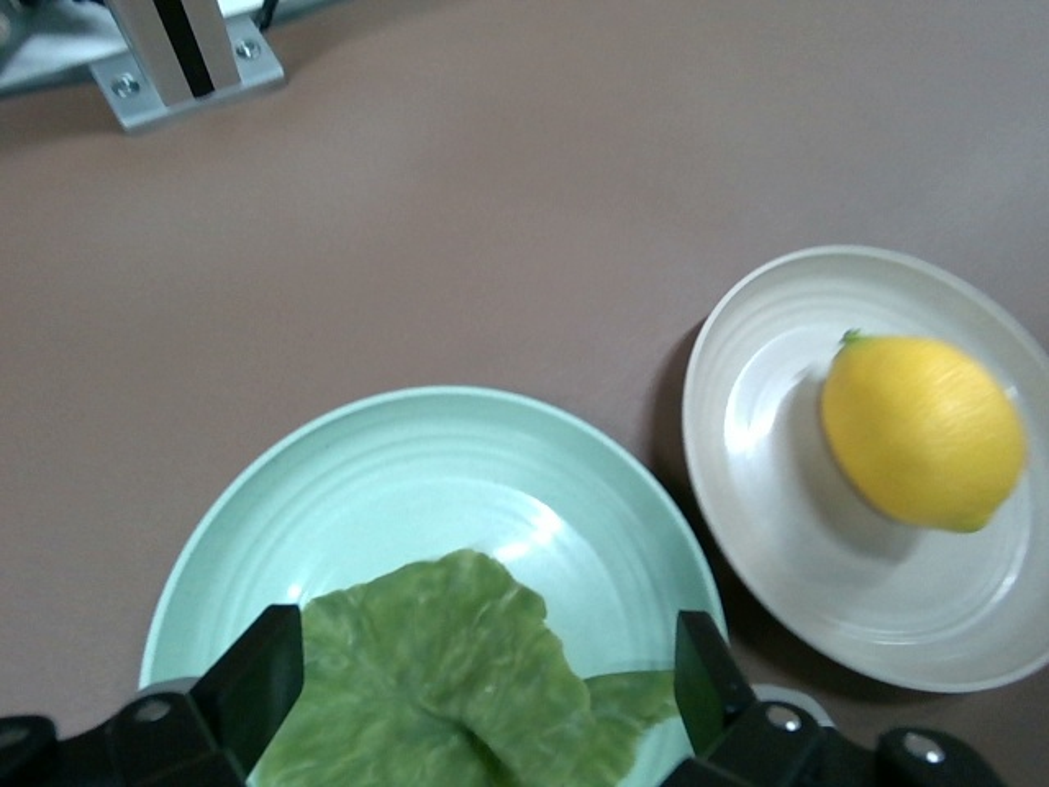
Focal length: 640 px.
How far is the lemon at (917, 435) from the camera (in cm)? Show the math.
True size ≈ 7.2 cm
Endpoints: (878, 509), (962, 353)
Size in the image = √((962 - 878)² + (509 - 353)²) = 177 px
Depth = focal length × true size / size in the image = 640 × 7.2 / 177 = 26.0 cm
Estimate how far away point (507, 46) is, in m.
0.37
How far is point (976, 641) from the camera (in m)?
0.27
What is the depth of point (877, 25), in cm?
42.8
